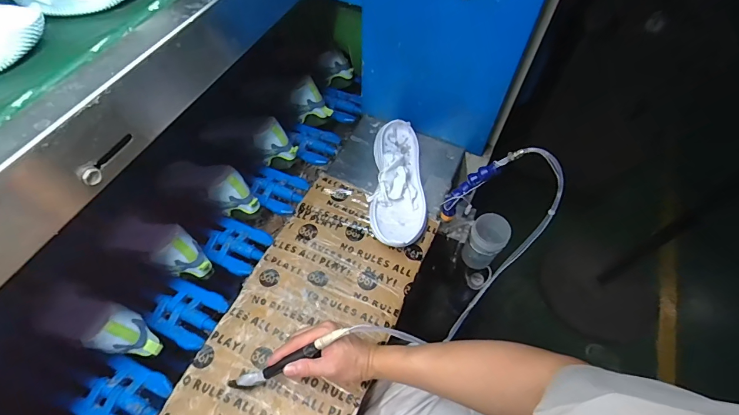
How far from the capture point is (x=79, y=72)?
13.40 inches

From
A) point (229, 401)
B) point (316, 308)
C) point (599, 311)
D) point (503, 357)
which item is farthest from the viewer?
point (599, 311)

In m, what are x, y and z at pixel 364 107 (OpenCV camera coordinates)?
(-0.011, -0.220, 0.845)

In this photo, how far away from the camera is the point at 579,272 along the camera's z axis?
5.070ft

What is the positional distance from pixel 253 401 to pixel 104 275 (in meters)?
0.375

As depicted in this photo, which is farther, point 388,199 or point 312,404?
point 388,199

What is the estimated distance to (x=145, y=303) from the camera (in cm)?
64.7

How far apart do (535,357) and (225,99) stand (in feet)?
2.458

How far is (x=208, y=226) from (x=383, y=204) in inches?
13.14

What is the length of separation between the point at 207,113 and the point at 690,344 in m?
1.734

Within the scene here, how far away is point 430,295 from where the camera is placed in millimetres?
1426

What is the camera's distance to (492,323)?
137.5 cm

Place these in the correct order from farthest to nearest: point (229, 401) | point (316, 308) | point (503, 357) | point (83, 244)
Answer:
1. point (83, 244)
2. point (316, 308)
3. point (229, 401)
4. point (503, 357)

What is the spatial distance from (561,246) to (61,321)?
5.106 feet

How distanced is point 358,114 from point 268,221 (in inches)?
12.67

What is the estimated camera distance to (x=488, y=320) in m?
1.374

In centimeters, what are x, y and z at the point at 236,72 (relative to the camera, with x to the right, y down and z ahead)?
(-28.0, -28.4, 80.9)

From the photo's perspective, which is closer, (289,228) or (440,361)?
(440,361)

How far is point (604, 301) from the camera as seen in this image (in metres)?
1.541

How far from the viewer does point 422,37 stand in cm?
67.5

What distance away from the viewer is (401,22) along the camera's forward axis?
0.659 m

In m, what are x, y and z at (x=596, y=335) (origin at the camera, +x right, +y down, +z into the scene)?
(0.941, 0.531, 1.597)

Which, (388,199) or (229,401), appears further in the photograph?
(388,199)
